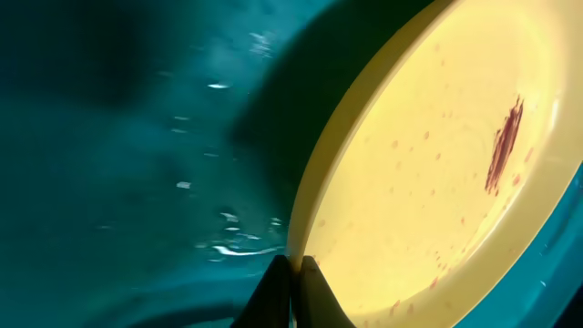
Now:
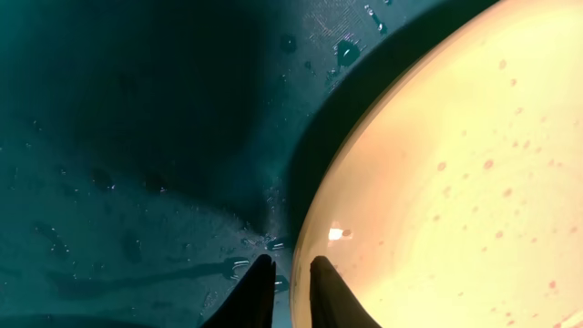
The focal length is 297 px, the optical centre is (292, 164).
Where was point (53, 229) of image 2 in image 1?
[235, 211]
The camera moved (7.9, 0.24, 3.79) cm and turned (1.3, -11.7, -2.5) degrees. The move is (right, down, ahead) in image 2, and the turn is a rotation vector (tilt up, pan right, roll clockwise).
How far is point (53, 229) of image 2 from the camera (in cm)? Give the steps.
Match in image 1: (235, 211)
Lens distortion: small
Corrected for the turn = (235, 211) rotated by (-1.3, 11.7, 2.5) degrees = (294, 216)
Parallax in x = 294 - 53 = 241 px
Pixels from centre = 294 - 292 = 2 px
Depth = (focal length × move right - pixels from centre × move ahead) / parallax = (297 × 7.9 - 2 × 3.79) / 241 = (2346.3 - 7.58) / 241 = 2338.72 / 241 = 9.7 cm
